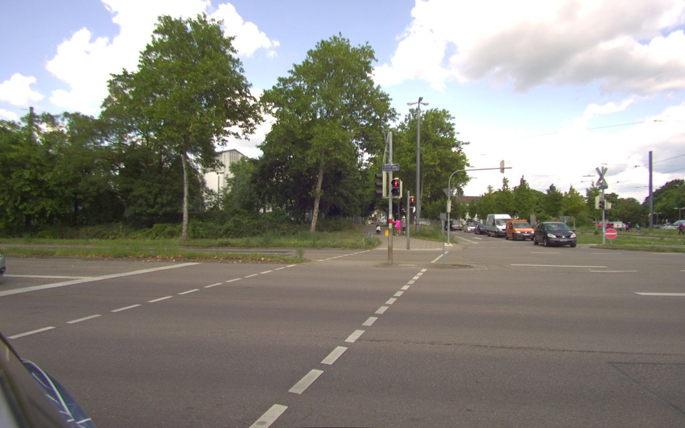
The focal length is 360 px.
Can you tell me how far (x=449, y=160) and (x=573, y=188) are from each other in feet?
83.5

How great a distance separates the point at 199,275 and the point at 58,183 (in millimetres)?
23661

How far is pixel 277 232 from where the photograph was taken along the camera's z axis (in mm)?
25910

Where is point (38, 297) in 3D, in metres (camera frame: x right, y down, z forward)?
(-5.71, 1.58, 6.80)

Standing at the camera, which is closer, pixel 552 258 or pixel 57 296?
pixel 57 296

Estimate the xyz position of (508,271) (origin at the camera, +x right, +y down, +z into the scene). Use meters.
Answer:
(4.98, 1.66, 10.36)

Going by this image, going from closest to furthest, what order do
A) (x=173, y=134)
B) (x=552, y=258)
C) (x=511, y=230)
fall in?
(x=552, y=258)
(x=173, y=134)
(x=511, y=230)

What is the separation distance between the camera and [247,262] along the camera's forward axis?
1183 centimetres

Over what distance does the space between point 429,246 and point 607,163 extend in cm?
1495

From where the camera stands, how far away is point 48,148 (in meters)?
26.1

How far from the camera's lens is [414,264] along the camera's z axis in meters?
12.1

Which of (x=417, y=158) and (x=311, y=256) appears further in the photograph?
(x=417, y=158)

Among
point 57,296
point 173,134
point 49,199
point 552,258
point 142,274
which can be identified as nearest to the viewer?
point 57,296

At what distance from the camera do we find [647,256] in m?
15.7

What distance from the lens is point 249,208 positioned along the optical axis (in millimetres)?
33751

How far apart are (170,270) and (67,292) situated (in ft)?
10.4

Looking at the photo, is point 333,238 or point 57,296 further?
point 333,238

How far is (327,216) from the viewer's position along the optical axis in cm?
4004

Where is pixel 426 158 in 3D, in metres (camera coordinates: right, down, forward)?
(8.55, -5.04, 34.16)

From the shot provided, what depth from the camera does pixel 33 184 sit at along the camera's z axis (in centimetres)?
2588

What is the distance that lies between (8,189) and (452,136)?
37.7 metres

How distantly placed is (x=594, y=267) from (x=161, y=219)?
1092 inches

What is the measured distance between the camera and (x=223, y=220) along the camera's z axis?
30217mm
